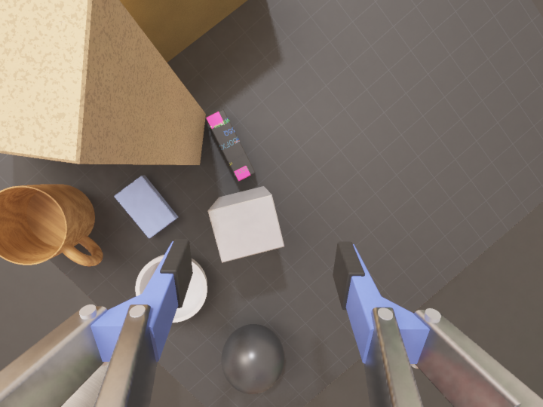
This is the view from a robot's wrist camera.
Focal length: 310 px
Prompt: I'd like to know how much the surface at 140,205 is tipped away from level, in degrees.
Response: 0 deg

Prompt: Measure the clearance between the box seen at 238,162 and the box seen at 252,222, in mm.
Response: 13mm

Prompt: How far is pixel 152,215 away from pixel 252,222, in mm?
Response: 138mm

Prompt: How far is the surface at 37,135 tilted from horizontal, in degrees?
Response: 0 deg

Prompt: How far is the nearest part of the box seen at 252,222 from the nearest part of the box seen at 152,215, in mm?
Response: 48mm

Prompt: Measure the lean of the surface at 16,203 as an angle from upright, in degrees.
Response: 2 deg

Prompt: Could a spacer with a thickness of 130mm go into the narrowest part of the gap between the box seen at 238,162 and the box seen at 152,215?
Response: no

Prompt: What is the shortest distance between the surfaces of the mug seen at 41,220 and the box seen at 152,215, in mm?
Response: 28mm

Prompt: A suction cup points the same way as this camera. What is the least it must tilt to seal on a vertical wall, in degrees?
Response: 82 deg

